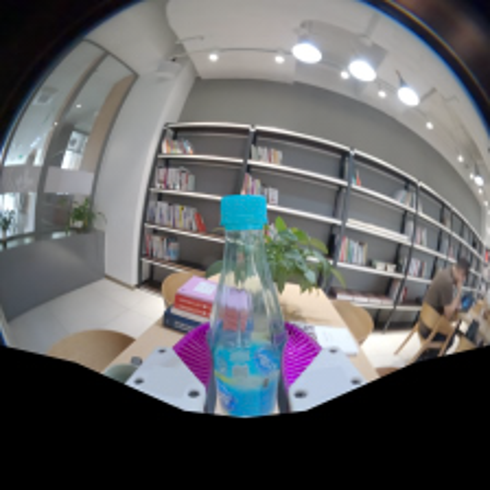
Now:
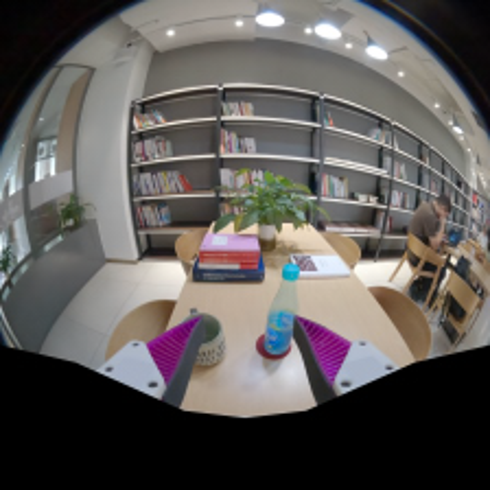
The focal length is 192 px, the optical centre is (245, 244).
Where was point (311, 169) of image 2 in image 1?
[332, 231]
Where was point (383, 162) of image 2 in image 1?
[406, 228]
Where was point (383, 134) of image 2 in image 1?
[409, 196]
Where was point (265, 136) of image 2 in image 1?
[290, 189]
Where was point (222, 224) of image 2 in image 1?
[215, 270]
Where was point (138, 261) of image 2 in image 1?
[135, 288]
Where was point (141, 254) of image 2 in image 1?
[139, 282]
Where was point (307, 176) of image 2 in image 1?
[327, 238]
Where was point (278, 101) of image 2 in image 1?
[308, 154]
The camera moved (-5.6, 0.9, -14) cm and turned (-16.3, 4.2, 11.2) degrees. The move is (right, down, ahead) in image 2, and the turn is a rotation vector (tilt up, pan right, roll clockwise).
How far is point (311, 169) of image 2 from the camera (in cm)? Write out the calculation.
Same point in image 1: (332, 231)
Lens distortion: too large to triangulate
Estimated depth: about 207.0 cm
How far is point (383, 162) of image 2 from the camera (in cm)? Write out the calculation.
Same point in image 1: (406, 228)
Lens distortion: too large to triangulate
Estimated depth: about 191.4 cm
